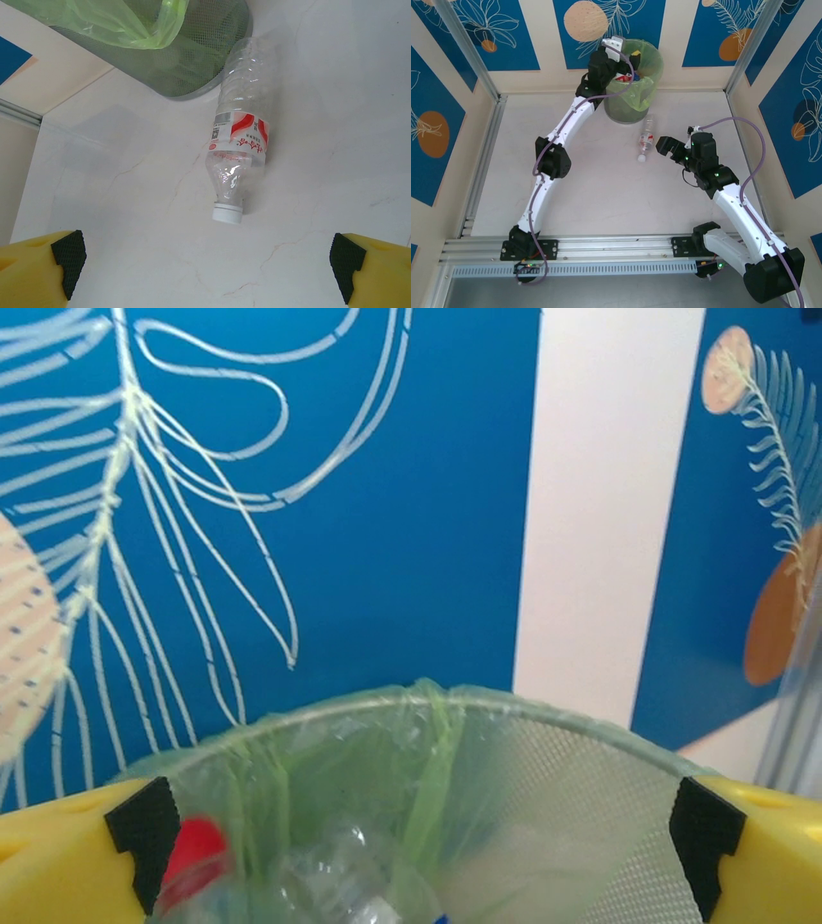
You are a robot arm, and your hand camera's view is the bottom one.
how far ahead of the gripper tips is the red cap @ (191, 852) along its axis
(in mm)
73 millimetres.
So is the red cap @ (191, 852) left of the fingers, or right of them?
Left.
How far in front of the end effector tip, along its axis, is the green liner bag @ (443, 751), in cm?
12.7 centimetres.
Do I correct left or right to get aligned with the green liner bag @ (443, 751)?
Right.
